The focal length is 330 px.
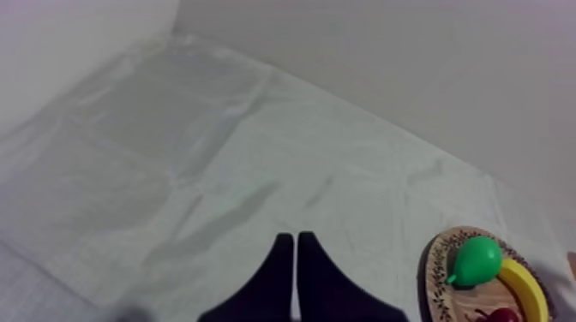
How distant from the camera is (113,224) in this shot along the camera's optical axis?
0.994 feet

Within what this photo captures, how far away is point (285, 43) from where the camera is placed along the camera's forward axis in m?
0.640

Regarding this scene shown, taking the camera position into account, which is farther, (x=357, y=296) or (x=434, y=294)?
(x=434, y=294)

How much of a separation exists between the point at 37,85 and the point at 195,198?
298mm

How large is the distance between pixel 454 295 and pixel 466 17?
0.507 m

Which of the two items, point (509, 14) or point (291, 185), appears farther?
point (509, 14)

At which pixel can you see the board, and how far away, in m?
(445, 273), 0.364 m

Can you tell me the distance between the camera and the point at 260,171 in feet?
1.420

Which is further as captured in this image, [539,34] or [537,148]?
[537,148]

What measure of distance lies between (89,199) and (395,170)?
454 mm

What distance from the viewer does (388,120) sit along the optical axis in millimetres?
659

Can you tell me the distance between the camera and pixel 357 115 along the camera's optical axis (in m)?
0.633

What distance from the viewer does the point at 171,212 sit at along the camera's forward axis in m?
0.340

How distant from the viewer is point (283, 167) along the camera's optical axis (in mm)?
453

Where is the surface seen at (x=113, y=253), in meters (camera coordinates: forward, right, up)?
(0.279, -0.167, -0.086)

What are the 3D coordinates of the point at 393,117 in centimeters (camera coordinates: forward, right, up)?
(65.7, 21.7, 9.5)

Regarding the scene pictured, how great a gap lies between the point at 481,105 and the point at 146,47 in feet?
2.261

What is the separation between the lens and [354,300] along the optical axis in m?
0.072
